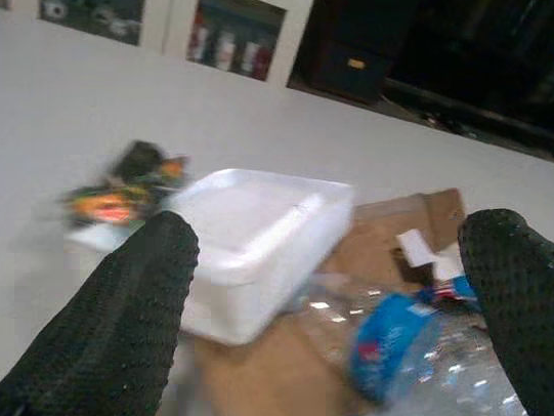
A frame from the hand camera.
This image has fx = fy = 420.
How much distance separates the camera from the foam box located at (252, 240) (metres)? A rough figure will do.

0.20

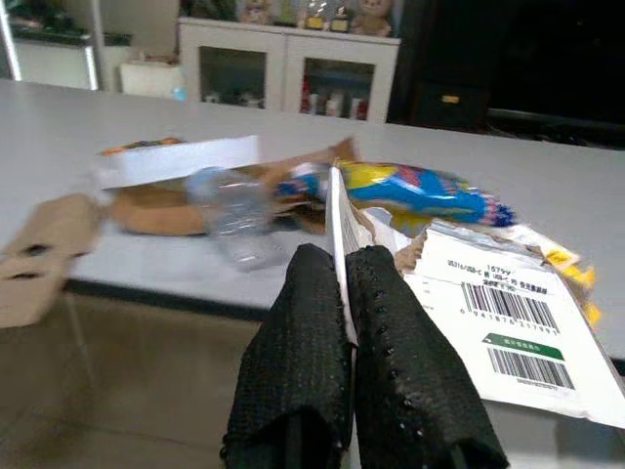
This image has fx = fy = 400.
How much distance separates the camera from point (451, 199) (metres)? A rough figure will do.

0.31

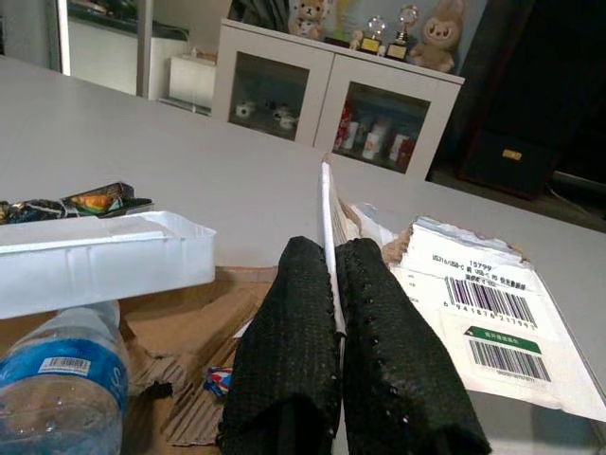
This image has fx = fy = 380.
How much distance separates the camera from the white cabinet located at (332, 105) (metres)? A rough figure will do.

1.08

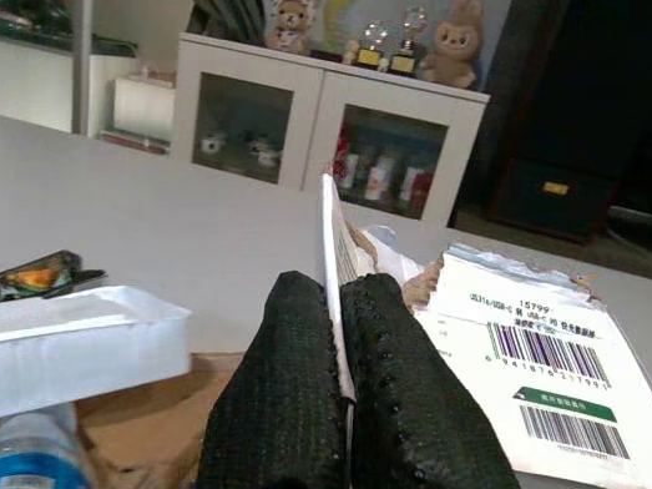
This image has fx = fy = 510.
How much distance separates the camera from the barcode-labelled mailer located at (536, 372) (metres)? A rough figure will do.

0.15

